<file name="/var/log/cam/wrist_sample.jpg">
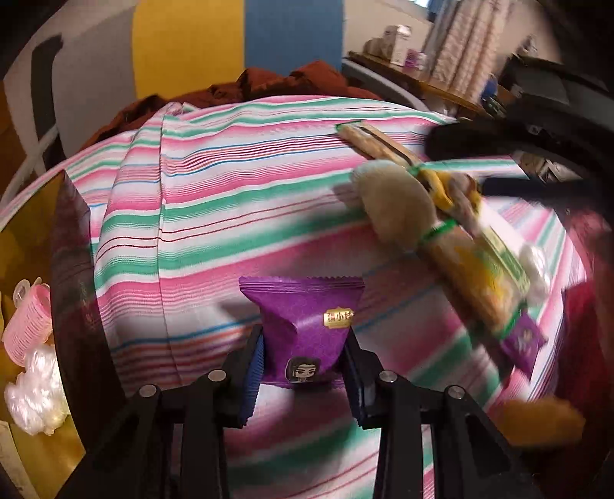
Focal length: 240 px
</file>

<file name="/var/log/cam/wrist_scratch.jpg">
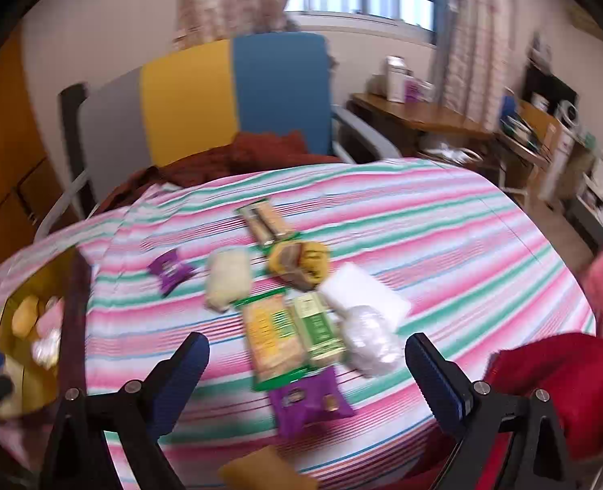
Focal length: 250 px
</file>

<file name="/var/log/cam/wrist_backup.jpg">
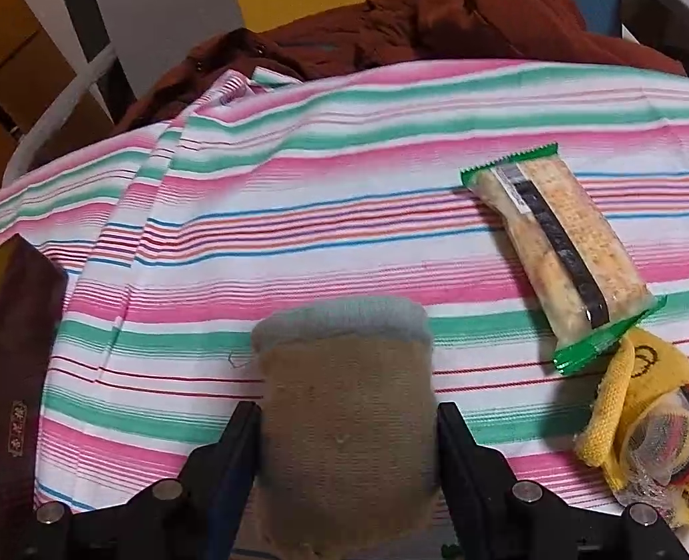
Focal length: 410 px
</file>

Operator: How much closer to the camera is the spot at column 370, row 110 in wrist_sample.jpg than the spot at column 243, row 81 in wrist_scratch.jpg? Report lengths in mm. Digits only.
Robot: 468
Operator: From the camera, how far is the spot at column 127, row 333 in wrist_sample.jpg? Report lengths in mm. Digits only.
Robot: 104
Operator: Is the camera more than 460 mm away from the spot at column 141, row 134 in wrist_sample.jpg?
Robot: no
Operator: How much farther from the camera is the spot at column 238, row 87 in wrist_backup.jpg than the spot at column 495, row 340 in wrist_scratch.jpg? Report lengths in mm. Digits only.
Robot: 149
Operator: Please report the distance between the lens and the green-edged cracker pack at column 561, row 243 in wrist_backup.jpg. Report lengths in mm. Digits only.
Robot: 171
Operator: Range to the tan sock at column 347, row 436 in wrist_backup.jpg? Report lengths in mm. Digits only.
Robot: 99
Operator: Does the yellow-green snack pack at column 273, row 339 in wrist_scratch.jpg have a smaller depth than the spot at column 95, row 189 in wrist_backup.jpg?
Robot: yes
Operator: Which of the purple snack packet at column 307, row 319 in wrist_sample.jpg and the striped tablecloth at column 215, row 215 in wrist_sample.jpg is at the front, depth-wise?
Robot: purple snack packet
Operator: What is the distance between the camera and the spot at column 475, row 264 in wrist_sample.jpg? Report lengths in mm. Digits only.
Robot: 146
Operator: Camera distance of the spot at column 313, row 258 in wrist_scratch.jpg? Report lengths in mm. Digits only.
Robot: 304
